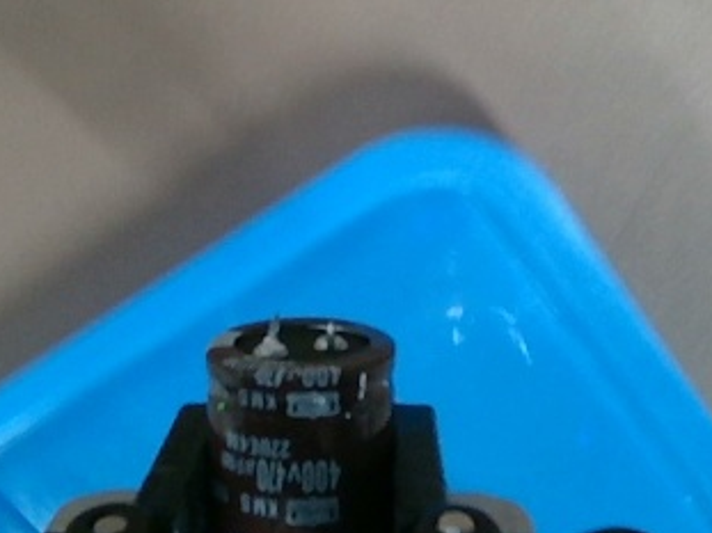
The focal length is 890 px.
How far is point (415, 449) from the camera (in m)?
0.142
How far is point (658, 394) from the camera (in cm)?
24.3
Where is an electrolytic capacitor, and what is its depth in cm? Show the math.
Pixel: (301, 488)
Opposite edges: (214, 491), (392, 491)
Apparent span = 392 - 214 = 178 px
Physical span ≈ 2.7 cm
Distance from the camera = focal length * physical span / apparent span = 890 * 2.7 / 178 = 13.5 cm
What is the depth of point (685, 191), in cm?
25.5
